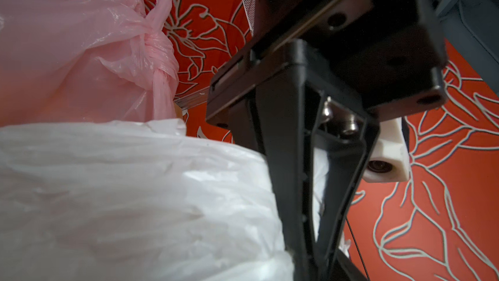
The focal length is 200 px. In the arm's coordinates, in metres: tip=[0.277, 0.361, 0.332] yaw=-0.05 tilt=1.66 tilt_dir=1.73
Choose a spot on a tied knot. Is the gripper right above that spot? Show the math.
Tied knot: pixel (156, 53)
Going straight down, the gripper lands at: (260, 260)
Gap right in the image ≈ -0.166 m
Gap up in the image ≈ 0.199 m
Image right, in the arm's axes = (cos(yaw), sin(yaw)) = (cos(-0.05), sin(-0.05)) = (0.999, -0.050)
Image up, in the arm's axes = (-sin(yaw), cos(yaw)) = (0.050, 0.999)
Move = gap right * image right + gap up * image up = -0.166 * (0.999, -0.050) + 0.199 * (0.050, 0.999) = (-0.156, 0.207) m
Target = tip + move = (0.277, 0.361) + (-0.156, 0.207) = (0.121, 0.568) m
Length of the move = sqrt((-0.156)^2 + 0.207^2) = 0.259 m
Lined up (within 0.02 m)? 0.259 >= 0.02, so no
